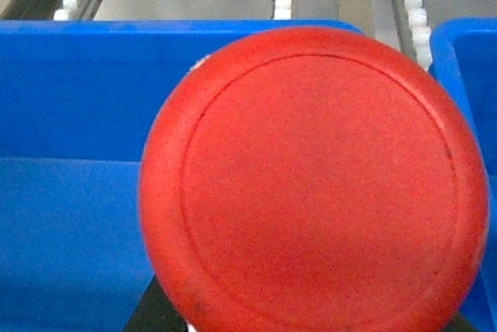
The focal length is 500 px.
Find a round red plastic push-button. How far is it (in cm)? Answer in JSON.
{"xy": [314, 190], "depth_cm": 6.1}
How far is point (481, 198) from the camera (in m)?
0.063
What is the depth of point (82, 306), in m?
0.391
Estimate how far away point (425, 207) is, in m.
0.061
